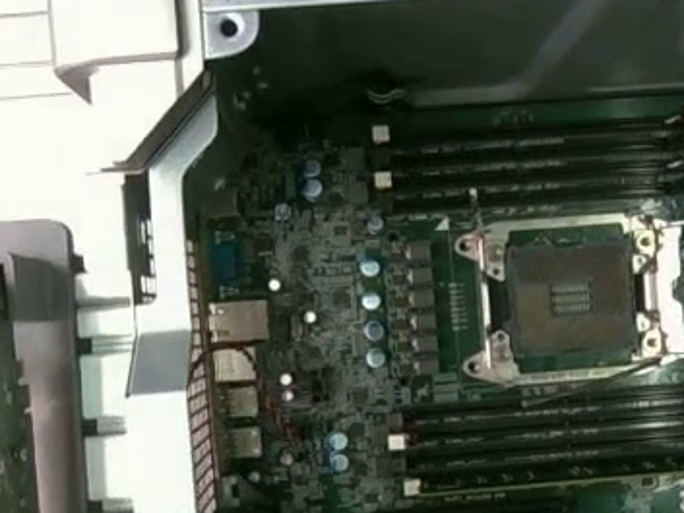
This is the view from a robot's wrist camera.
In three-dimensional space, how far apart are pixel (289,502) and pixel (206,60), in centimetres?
about 21.2cm
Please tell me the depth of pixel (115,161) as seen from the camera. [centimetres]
about 21.0cm
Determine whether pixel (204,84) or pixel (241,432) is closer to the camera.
pixel (204,84)
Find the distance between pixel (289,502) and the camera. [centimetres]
about 34.3cm
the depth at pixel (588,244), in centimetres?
about 35.0cm
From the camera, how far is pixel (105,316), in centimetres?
about 37.1cm
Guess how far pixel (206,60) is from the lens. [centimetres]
about 21.1cm
